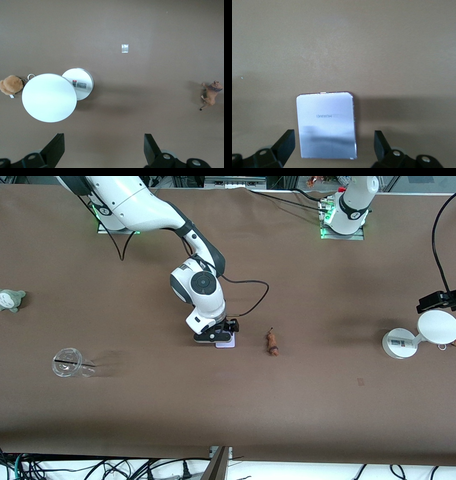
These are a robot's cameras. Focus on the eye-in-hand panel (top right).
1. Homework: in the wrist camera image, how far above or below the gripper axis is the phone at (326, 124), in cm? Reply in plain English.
The up/down move of the end effector in its own frame that lines it up with the phone at (326, 124) is 0.6 centimeters up.
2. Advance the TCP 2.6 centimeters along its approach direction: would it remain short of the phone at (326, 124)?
no
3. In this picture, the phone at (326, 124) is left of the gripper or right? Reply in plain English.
With the gripper as reference, the phone at (326, 124) sits to the left.
